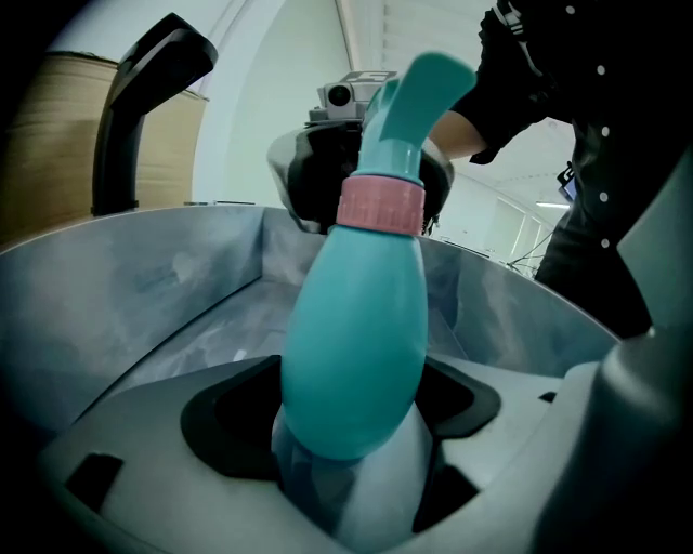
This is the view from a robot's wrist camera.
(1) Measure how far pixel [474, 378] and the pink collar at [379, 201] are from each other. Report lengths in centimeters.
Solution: 9.2
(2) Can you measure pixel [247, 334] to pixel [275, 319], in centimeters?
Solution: 4.3
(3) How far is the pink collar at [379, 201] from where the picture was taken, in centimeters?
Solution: 6.3
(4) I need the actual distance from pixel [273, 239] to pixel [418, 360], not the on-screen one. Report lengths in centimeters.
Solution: 28.9
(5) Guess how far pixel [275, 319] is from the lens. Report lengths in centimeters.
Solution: 20.5
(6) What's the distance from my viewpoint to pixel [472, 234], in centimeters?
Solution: 391.5
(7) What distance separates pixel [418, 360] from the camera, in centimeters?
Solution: 7.4
